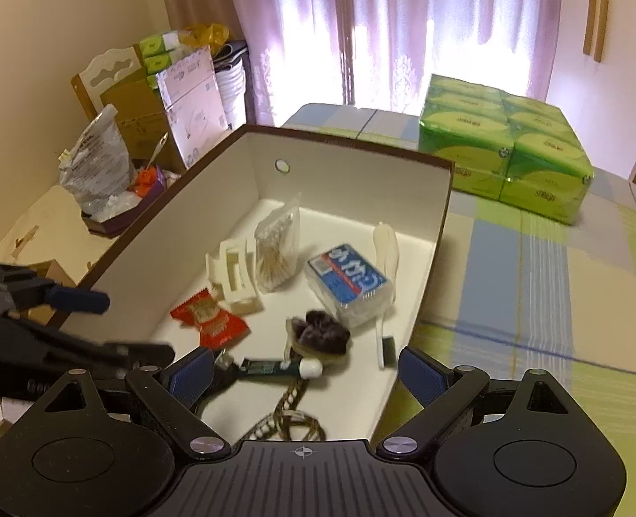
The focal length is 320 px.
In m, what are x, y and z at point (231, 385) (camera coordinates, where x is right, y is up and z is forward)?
(-0.076, -0.113, 0.271)

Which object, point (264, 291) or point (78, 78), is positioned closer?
point (264, 291)

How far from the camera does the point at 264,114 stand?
1544mm

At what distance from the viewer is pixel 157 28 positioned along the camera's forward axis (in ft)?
4.40

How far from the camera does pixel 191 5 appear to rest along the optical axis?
1234 mm

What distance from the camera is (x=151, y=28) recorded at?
131.5 centimetres

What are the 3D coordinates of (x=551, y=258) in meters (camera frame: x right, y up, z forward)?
(0.304, 0.003, 0.347)

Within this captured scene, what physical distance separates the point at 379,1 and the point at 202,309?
1.39 meters

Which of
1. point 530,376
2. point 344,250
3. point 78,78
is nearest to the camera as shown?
point 530,376

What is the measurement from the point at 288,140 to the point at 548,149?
343mm

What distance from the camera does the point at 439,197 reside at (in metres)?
0.32

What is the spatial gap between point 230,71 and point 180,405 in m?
1.47

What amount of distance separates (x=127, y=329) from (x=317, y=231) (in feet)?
0.79

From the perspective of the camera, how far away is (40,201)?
41.93 inches

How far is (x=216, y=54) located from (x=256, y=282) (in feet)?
4.18

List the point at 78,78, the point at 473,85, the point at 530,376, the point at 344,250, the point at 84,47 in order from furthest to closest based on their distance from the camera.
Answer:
the point at 84,47 → the point at 78,78 → the point at 473,85 → the point at 344,250 → the point at 530,376

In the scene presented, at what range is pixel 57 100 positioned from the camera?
1.01 metres

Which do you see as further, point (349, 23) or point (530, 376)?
point (349, 23)

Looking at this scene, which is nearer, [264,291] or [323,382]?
[323,382]

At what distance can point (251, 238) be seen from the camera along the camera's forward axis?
15.25 inches

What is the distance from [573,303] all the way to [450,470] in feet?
1.25

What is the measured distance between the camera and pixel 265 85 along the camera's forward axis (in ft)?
4.73

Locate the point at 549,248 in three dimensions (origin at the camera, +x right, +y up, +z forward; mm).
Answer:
(309, 16, 358)
